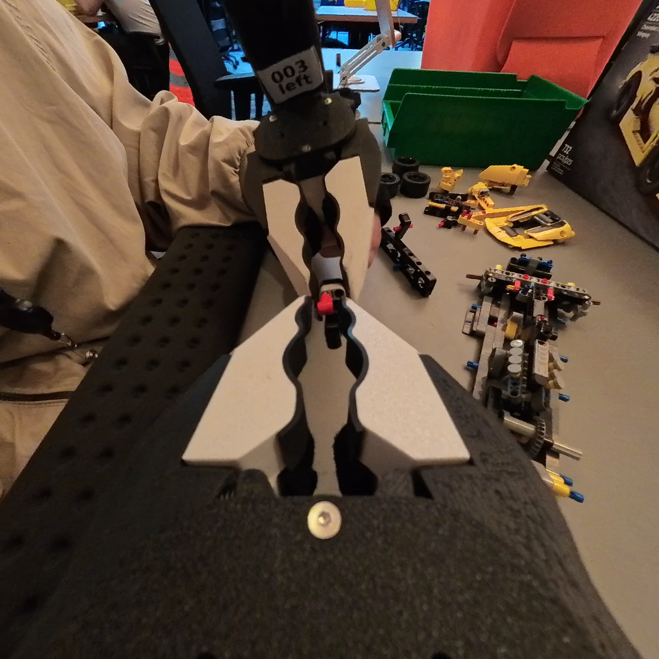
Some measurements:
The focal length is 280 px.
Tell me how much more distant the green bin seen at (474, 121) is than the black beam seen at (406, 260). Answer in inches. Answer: 5.7 inches
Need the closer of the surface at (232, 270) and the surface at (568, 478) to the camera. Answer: The surface at (568, 478)
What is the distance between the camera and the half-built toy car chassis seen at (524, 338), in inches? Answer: 8.9 inches
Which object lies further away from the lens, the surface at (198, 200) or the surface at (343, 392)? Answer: The surface at (198, 200)
